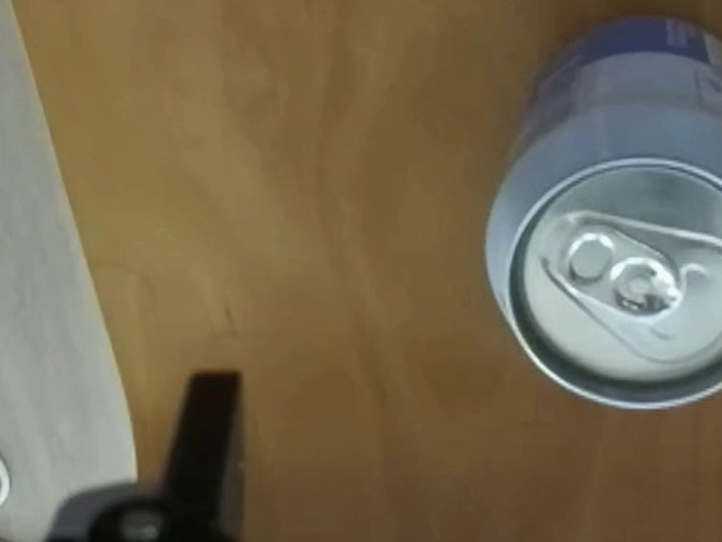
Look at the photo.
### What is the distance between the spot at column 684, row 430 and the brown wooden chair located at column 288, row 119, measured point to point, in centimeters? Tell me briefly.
Straight line: 16.8 centimeters.

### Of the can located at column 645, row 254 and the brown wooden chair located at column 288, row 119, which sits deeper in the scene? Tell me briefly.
Probably the brown wooden chair.

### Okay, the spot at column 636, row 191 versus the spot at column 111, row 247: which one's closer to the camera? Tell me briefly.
The spot at column 636, row 191.

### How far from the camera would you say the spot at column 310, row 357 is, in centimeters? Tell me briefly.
Estimated at 38.6 centimeters.

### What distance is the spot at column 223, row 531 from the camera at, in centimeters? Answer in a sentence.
Its depth is about 11.9 centimeters.

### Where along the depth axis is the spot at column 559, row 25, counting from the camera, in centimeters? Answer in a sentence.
Its depth is about 32.9 centimeters.

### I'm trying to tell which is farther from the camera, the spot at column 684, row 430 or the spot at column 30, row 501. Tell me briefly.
Farther: the spot at column 30, row 501

